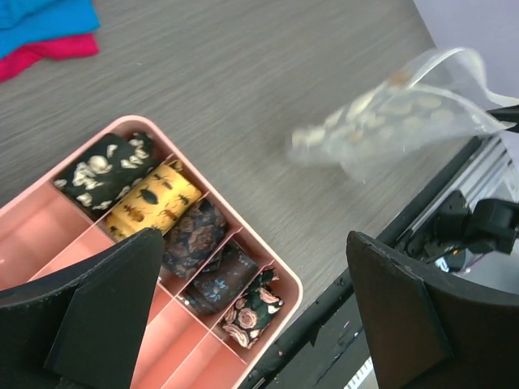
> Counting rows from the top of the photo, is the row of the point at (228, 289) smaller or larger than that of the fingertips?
The row number is larger for the point at (228, 289).
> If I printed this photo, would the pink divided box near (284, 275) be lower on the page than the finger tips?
Yes.
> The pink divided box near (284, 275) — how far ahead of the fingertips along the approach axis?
Roughly 10.2 centimetres ahead of the tips.
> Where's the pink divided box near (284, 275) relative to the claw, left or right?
Pretty sure it's right.
